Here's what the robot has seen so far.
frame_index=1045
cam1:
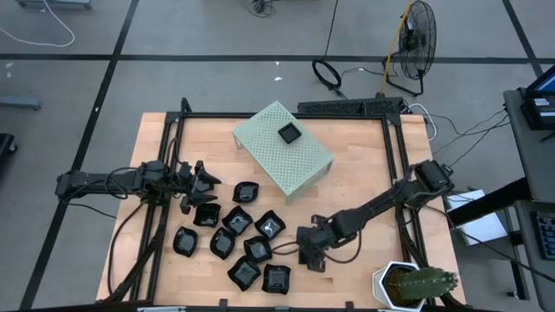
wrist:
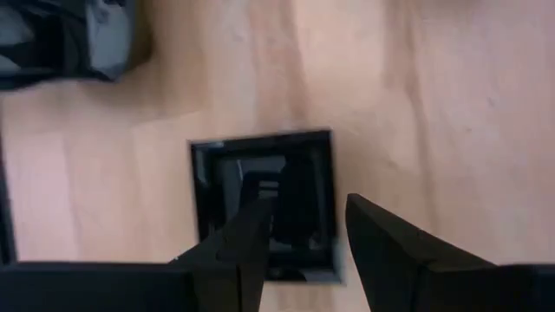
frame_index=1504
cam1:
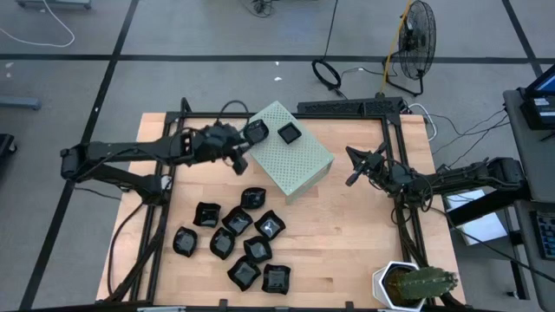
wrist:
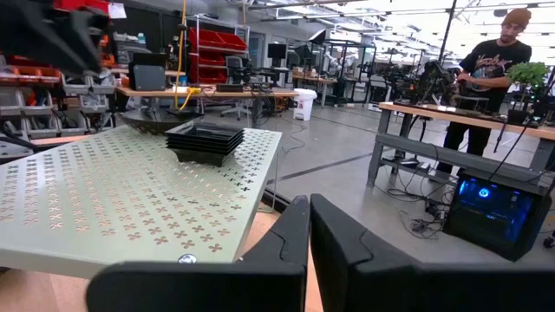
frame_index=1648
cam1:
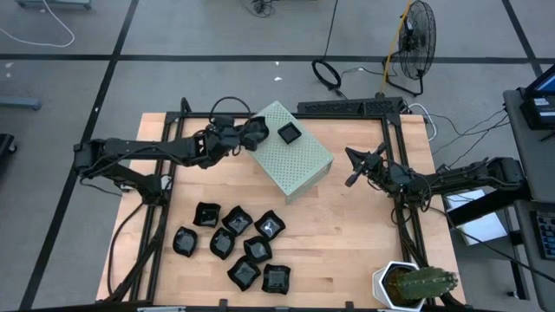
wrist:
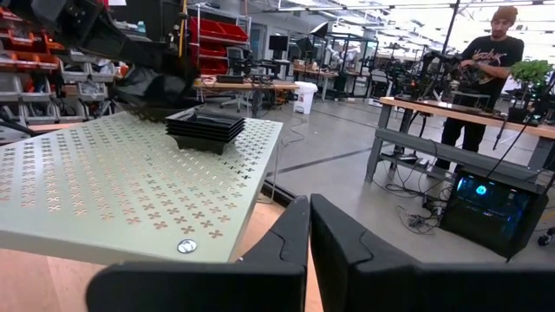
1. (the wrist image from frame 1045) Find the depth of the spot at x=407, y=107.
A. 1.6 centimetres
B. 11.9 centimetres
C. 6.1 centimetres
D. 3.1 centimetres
B.
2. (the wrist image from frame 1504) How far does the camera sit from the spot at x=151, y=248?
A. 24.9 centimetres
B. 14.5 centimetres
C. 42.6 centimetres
B.
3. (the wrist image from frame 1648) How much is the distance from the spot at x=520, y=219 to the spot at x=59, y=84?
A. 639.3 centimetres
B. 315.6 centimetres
B.
